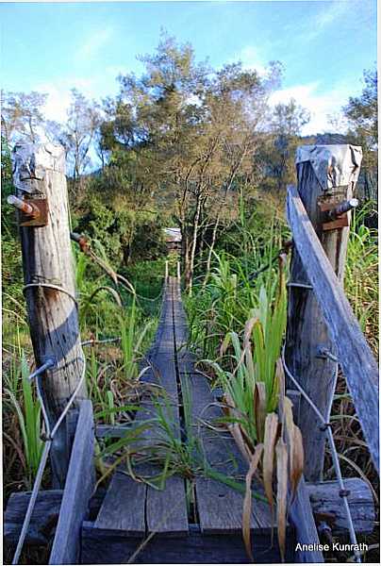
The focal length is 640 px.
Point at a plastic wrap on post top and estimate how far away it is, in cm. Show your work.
Pixel: (332, 163)
Opposite edges: (296, 155), (359, 170)
Span in the image = sqrt((359 - 296)^2 + (170 - 155)^2) = 65 px
Real span ≈ 27.5 cm
Distance = focal length * real span / span in the image = 640 * 27.5 / 65 = 270.8 cm
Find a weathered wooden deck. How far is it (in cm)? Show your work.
Pixel: (169, 504)
Opposite edges: (174, 280), (180, 560)
Span in the image = sqrt((180 - 174)^2 + (560 - 280)^2) = 280 px
Real span ≈ 117.3 cm
Distance = focal length * real span / span in the image = 640 * 117.3 / 280 = 268.1 cm
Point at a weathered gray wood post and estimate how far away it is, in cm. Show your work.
Pixel: (50, 283)
Opposite edges: (39, 147), (61, 484)
Span in the image = sqrt((61 - 39)^2 + (484 - 147)^2) = 338 px
Real span ≈ 145.9 cm
Distance = focal length * real span / span in the image = 640 * 145.9 / 338 = 276.3 cm
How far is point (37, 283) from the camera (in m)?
2.762
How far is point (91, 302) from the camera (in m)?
3.203
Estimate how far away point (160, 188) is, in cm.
332.7
